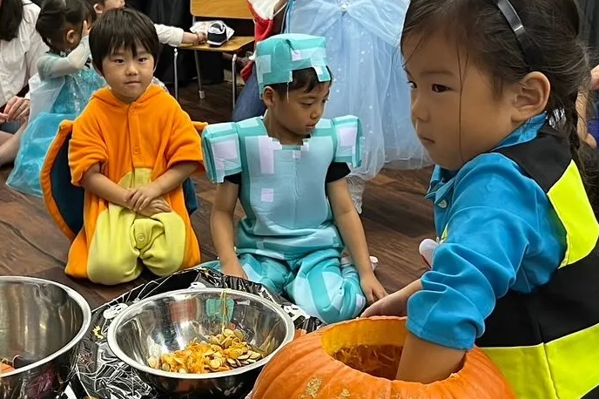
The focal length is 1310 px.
The overall length of the stainless steel bowl @ [191, 326] works out to 0.26 meters.
